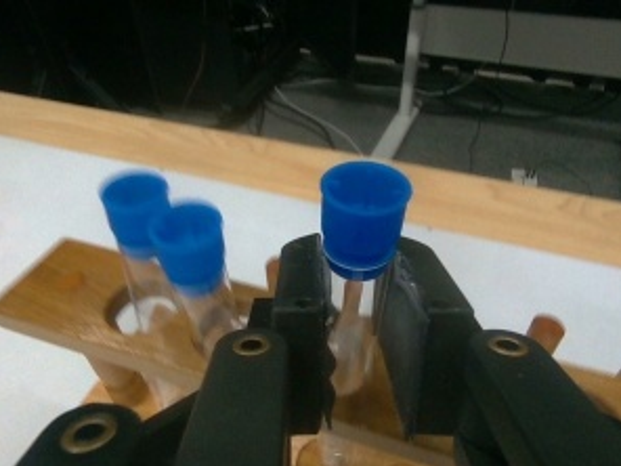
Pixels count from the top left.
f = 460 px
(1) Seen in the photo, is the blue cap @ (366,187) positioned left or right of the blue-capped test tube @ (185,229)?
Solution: right
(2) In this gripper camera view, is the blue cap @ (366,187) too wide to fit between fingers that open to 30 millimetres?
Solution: Nope
